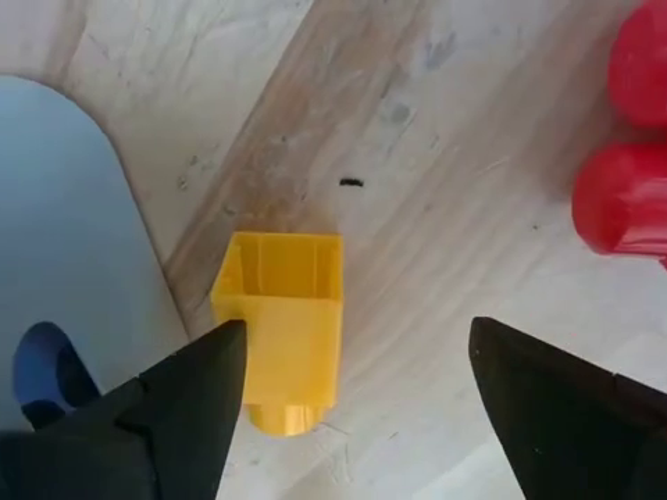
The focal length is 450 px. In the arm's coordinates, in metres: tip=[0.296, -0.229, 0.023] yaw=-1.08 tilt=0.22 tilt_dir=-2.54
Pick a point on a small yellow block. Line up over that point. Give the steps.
Small yellow block: pixel (292, 311)
Going straight down, the gripper lands at: (346, 273)
Error right in the image ≈ -0.015 m
Error up in the image ≈ 0.008 m (measured in the arm's xy plane; from this camera angle, the point appears below the landing spot)
Image right, in the arm's axes = (cos(yaw), sin(yaw)) = (cos(-1.08), sin(-1.08)) = (0.471, -0.882)
Image up, in the arm's axes = (-sin(yaw), cos(yaw)) = (0.882, 0.471)
Move = error right × image right + error up × image up = -0.015 × (0.471, -0.882) + 0.008 × (0.882, 0.471) = (0.000, 0.017) m
New position = tip + move = (0.296, -0.229) + (0.000, 0.017) = (0.296, -0.212) m
Distance to move = √(0.000² + 0.017²) = 0.017 m
Lined up before moving (within 0.02 m)? 0.017 < 0.02, so yes
